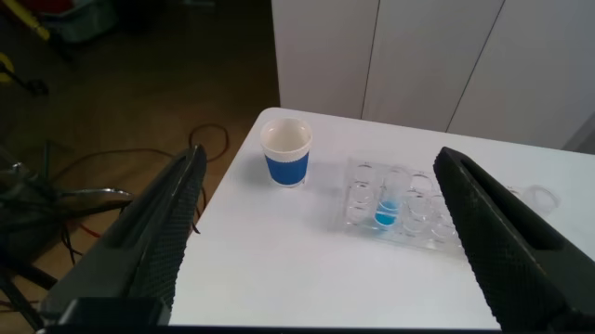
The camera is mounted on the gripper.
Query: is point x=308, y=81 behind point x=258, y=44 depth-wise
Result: No.
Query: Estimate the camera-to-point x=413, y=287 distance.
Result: Approximately 0.38 m.
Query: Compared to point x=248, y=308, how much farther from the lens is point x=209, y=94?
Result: Around 1.65 m deeper.
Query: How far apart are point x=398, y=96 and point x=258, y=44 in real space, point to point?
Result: Approximately 1.47 m.
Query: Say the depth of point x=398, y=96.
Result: Estimated at 1.33 m.
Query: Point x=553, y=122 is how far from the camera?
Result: Maybe 0.99 m.
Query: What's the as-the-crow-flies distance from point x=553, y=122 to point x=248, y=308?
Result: ~1.16 m
